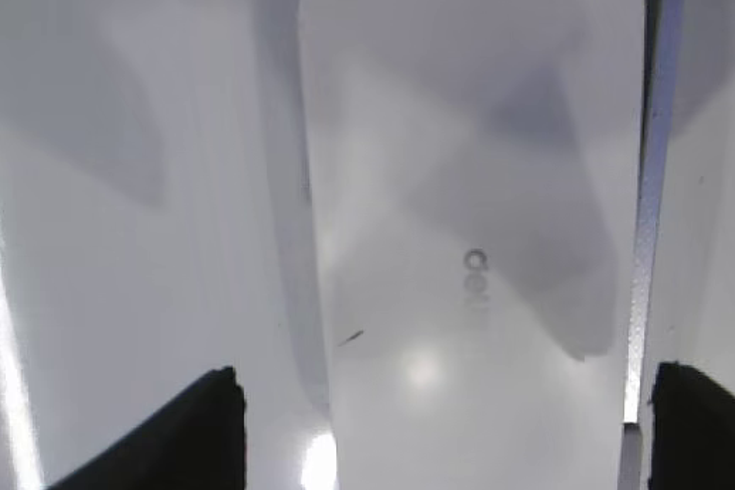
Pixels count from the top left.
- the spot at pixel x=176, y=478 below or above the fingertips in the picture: below
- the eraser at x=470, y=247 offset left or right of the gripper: right by 0.6 cm
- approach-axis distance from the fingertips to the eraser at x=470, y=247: 2.9 cm
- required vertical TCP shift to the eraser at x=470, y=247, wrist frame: up by 1.8 cm
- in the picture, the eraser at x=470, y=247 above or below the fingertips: above
